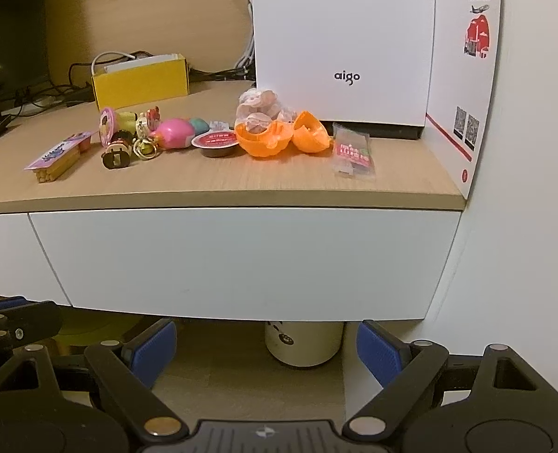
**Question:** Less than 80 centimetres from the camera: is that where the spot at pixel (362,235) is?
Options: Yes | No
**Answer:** Yes

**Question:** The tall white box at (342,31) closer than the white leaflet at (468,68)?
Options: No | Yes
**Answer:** No

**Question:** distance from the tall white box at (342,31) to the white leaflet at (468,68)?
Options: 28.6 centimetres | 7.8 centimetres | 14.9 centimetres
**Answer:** 14.9 centimetres

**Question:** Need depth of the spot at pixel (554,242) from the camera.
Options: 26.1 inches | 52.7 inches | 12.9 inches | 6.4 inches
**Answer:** 6.4 inches

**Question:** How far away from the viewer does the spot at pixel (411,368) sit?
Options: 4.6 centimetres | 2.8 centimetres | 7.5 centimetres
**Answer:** 7.5 centimetres

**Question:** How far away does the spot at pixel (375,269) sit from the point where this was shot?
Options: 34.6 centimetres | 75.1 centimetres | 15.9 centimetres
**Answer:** 34.6 centimetres

